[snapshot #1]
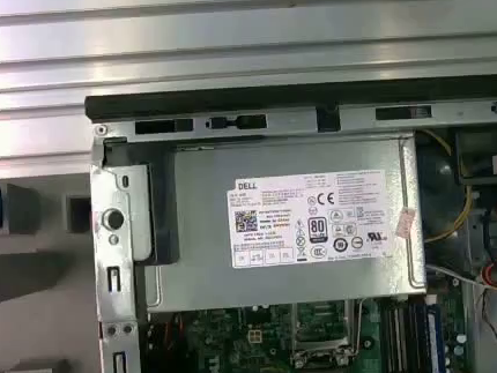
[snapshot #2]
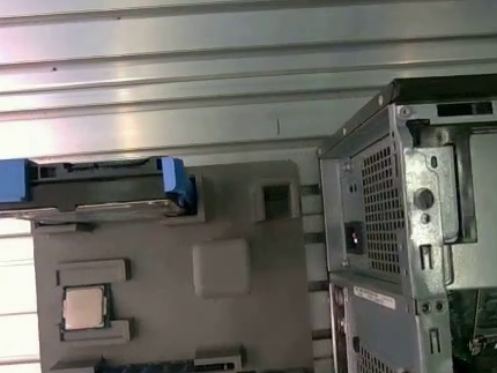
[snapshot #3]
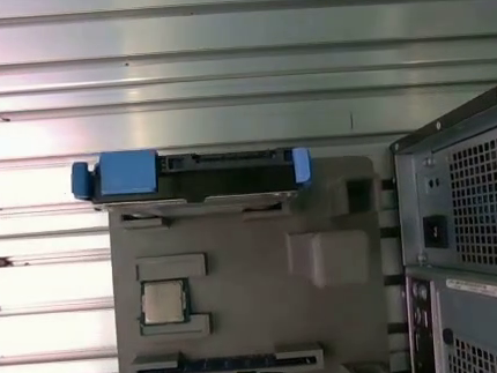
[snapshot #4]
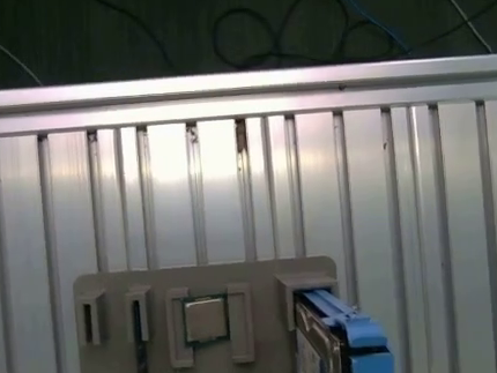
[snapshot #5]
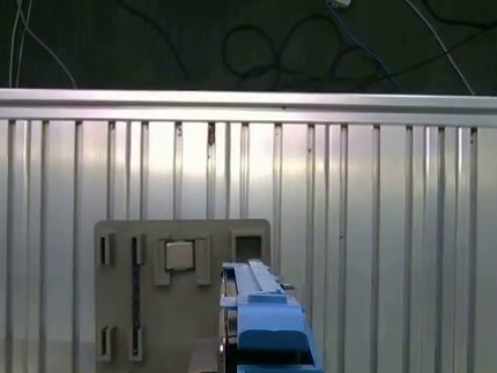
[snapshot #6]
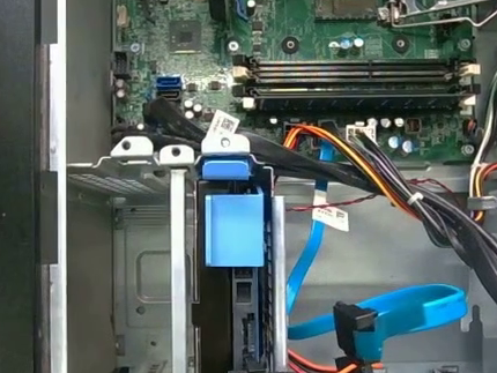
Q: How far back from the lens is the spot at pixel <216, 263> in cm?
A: I'd say 16.4 centimeters.
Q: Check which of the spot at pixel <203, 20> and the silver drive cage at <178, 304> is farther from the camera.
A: the spot at pixel <203, 20>
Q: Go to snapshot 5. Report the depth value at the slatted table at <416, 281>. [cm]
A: It's about 55.5 centimeters away.
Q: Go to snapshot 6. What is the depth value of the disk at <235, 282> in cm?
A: Depth: 16.9 centimeters.
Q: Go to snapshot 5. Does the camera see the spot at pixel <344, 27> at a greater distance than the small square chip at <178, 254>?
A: Yes
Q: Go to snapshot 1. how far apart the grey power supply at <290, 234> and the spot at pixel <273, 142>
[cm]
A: Around 4.5 centimeters.
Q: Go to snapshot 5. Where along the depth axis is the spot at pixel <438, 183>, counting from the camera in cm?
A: 56.6 centimeters.
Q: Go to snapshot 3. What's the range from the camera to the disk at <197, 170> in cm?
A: Around 22.4 centimeters.
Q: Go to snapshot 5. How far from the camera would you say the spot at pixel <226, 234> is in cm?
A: It's 53.6 centimeters away.
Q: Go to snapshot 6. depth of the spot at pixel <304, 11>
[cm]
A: Depth: 32.1 centimeters.
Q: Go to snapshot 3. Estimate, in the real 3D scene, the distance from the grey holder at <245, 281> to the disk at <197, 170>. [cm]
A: Straight line: 16.6 centimeters.
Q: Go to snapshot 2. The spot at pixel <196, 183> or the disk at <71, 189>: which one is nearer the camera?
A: Going with the disk at <71, 189>.
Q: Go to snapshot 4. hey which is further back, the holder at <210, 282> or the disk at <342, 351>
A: The more distant is the holder.
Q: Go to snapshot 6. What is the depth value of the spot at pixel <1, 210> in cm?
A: The camera is 14.7 centimeters from the spot at pixel <1, 210>.
